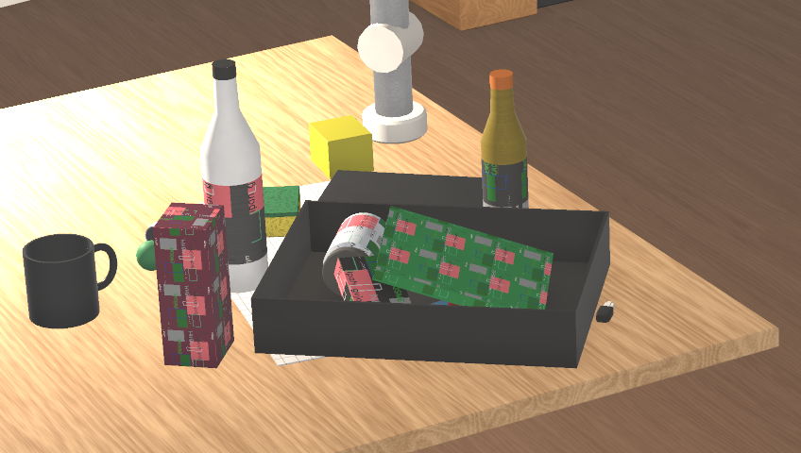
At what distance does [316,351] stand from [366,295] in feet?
0.306

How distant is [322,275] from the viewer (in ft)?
12.732

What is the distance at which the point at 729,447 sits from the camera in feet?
17.029

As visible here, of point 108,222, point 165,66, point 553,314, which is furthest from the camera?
point 165,66

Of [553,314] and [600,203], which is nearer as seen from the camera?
[553,314]

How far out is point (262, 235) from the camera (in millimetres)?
3921

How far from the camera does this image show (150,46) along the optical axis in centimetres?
710.0

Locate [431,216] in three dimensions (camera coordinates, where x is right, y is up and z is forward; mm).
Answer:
(40, 13, 3976)

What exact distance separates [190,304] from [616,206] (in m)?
2.527

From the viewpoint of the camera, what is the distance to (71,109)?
179.10 inches

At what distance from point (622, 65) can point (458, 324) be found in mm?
3216

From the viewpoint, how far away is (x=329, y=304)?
3.721 m

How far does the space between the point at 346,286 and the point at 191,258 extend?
0.213 meters

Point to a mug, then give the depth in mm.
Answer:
(64, 279), 3837 mm

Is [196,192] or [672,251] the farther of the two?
[672,251]

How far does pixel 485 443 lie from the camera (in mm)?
5247

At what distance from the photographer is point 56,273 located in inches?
150.85

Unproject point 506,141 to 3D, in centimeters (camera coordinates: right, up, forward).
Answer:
(13.8, 11.1, 397.6)

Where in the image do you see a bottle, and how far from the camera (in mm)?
(235, 181), 3869 mm
